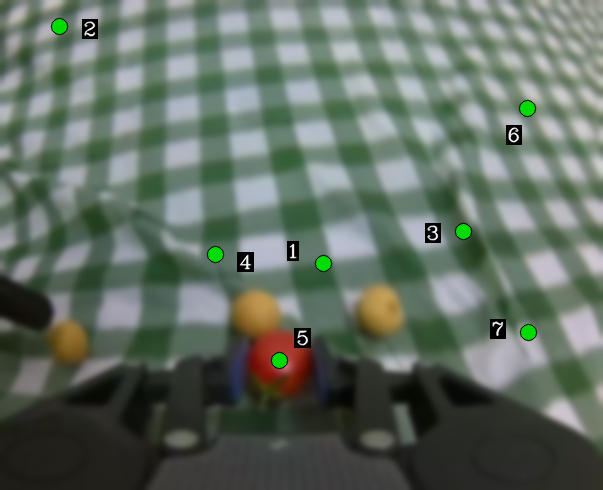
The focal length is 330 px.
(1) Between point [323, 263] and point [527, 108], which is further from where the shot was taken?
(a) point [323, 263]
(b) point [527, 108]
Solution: (b) point [527, 108]
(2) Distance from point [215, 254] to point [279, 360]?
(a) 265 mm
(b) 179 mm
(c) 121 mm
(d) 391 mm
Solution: (c) 121 mm
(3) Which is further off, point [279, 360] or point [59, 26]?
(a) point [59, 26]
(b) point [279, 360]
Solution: (a) point [59, 26]
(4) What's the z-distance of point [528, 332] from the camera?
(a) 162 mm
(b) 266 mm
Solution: (a) 162 mm
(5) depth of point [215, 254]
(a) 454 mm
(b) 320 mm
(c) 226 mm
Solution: (c) 226 mm
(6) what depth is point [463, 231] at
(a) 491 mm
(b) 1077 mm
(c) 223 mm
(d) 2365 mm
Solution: (c) 223 mm
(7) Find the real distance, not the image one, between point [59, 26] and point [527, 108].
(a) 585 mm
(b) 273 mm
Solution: (a) 585 mm
